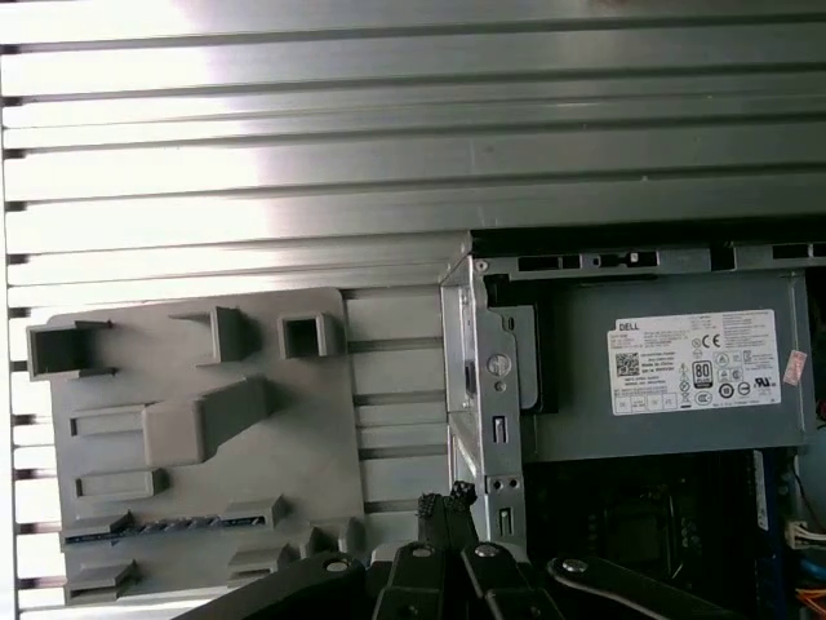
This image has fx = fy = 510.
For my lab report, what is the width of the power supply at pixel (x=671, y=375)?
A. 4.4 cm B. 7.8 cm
B

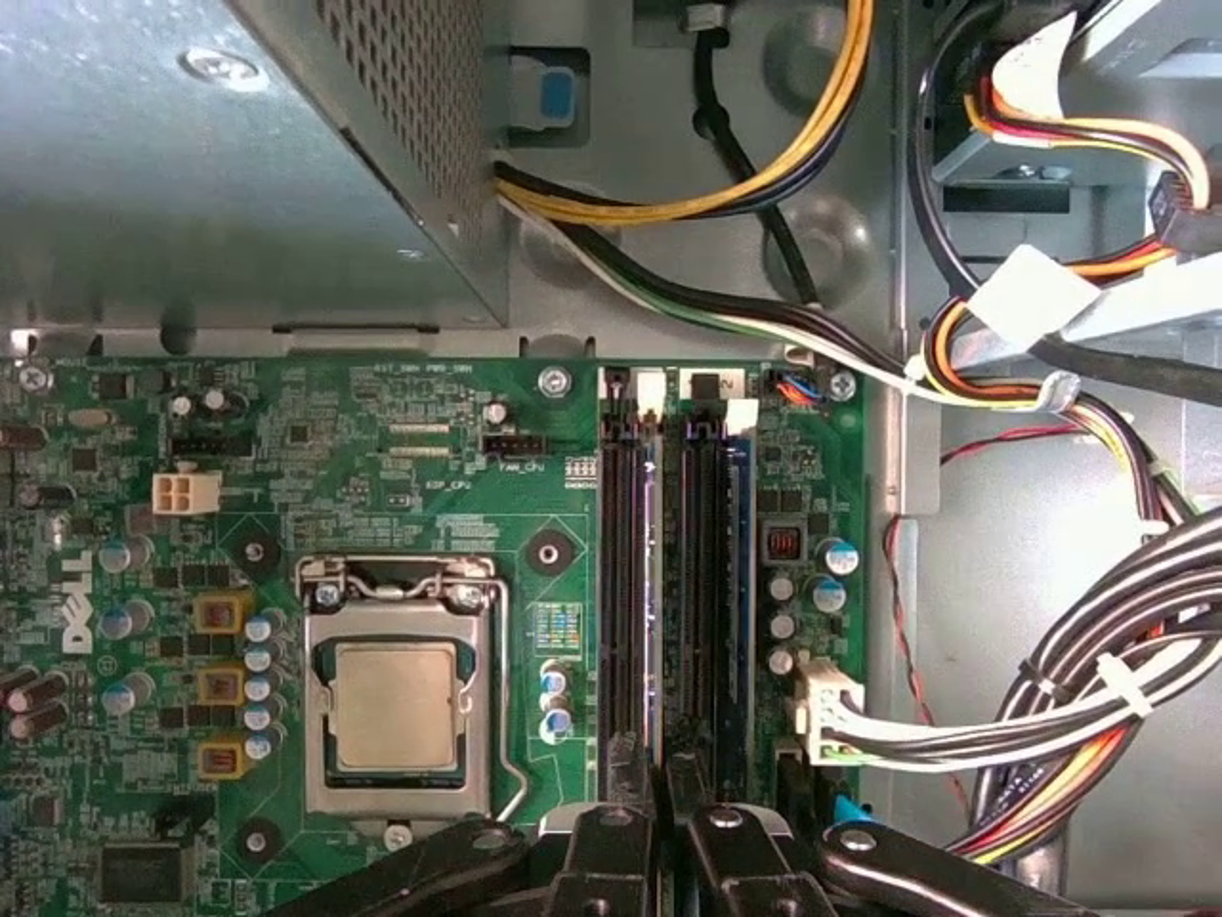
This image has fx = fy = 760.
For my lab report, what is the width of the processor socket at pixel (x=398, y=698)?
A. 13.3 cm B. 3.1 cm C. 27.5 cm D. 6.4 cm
B

